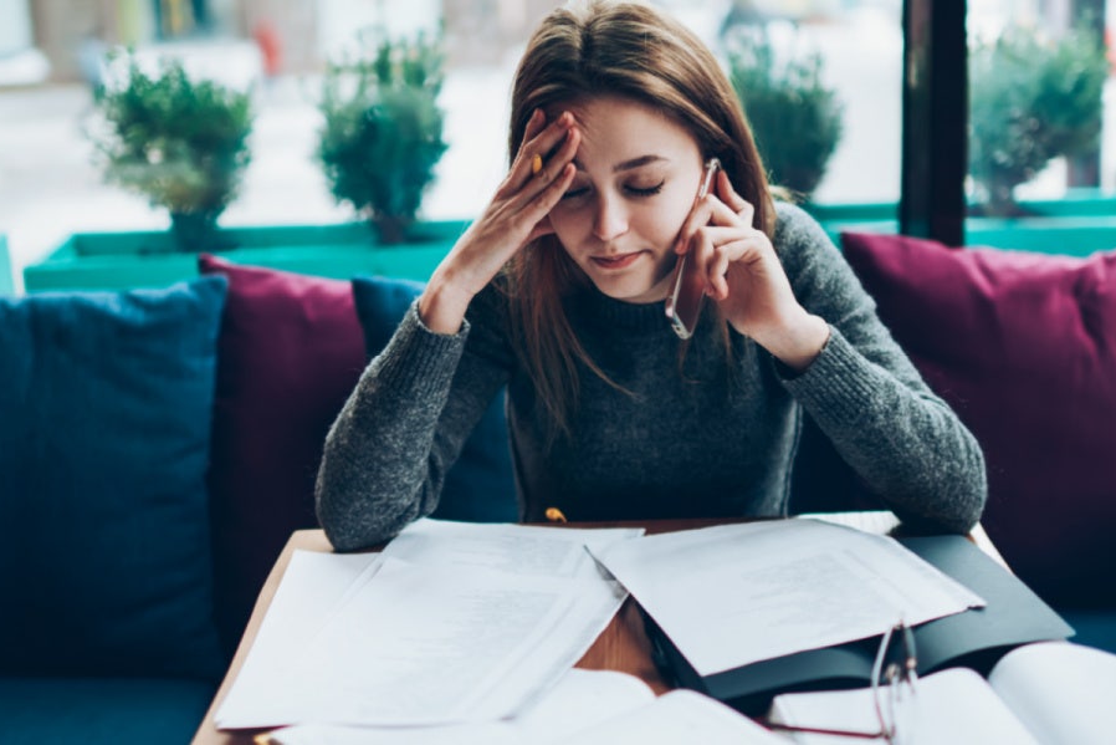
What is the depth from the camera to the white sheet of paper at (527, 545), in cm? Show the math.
Edge pixels: (407, 526), (641, 536)
Real size across the view ≈ 22.8 cm
Size in the image = sqrt((641 - 407)^2 + (536 - 526)^2) = 234 px
Focal length ≈ 1170 px
Distance = focal length * real size / size in the image = 1170 * 22.8 / 234 = 114.0 cm
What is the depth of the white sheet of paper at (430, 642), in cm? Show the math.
Edge pixels: (287, 722), (574, 589)
Real size across the view ≈ 25.2 cm
Size in the image = sqrt((574 - 287)^2 + (722 - 589)^2) = 316 px
Distance = focal length * real size / size in the image = 1170 * 25.2 / 316 = 93.3 cm
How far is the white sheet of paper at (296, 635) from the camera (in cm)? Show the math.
Edge pixels: (337, 554), (250, 728)
Real size across the view ≈ 16.3 cm
Size in the image = sqrt((337 - 250)^2 + (728 - 554)^2) = 195 px
Distance = focal length * real size / size in the image = 1170 * 16.3 / 195 = 97.8 cm
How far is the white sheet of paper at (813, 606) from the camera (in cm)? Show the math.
Edge pixels: (594, 552), (982, 604)
Real size across the view ≈ 33.7 cm
Size in the image = sqrt((982 - 594)^2 + (604 - 552)^2) = 391 px
Distance = focal length * real size / size in the image = 1170 * 33.7 / 391 = 100.8 cm
